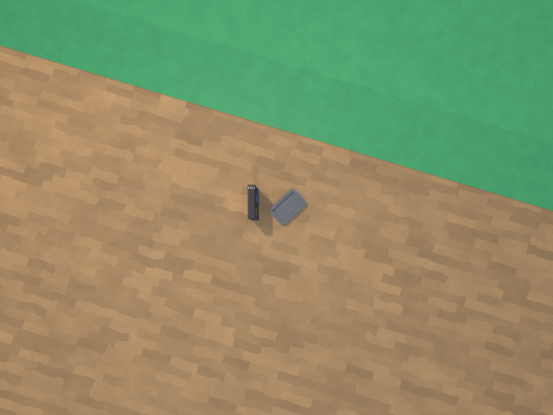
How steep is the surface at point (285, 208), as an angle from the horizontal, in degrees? 1 degree
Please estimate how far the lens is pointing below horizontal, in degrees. 86 degrees
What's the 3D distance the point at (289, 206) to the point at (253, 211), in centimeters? 12 cm
